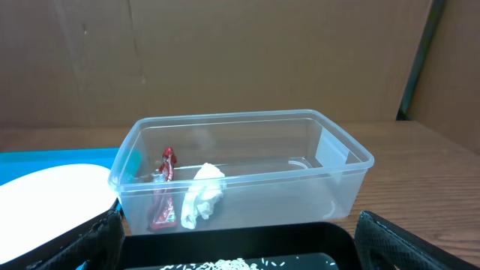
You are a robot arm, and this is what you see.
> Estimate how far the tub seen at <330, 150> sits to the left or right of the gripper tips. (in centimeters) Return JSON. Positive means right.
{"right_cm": 15.0}
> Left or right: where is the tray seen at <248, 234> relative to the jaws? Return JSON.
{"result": "right"}
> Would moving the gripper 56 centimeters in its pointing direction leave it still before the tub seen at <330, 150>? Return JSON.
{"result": false}
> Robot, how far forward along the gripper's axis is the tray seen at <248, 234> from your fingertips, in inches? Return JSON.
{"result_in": 5.1}
